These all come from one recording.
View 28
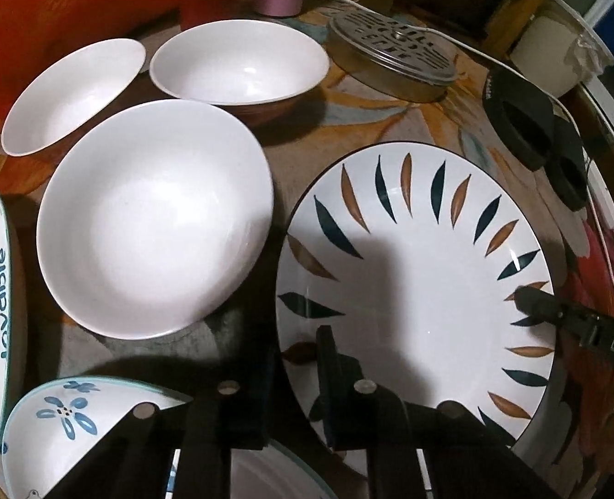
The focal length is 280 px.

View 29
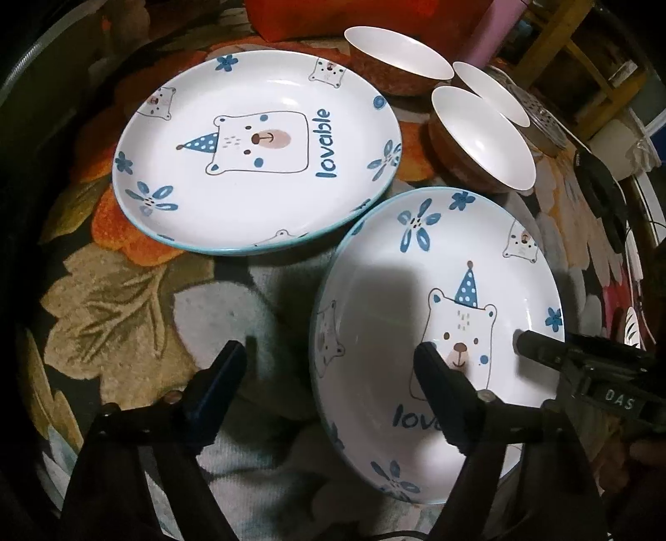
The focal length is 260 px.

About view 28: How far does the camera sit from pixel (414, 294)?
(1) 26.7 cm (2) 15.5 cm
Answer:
(2)
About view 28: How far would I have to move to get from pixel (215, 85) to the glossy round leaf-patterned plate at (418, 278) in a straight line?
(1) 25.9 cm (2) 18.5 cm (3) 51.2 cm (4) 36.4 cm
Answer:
(2)
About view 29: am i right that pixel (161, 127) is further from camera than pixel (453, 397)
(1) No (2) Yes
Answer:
(2)
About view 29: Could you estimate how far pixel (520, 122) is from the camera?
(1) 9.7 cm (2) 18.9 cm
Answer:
(2)
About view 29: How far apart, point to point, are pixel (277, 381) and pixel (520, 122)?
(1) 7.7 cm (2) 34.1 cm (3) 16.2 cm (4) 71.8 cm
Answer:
(2)
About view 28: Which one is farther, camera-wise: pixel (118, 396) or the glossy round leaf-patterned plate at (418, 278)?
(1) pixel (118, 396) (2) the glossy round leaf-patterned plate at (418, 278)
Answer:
(2)
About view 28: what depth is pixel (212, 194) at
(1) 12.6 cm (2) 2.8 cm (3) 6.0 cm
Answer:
(1)
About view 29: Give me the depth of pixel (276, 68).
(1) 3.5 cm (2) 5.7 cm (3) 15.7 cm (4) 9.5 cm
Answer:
(3)
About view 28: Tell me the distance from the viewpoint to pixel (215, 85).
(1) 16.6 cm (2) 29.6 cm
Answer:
(1)
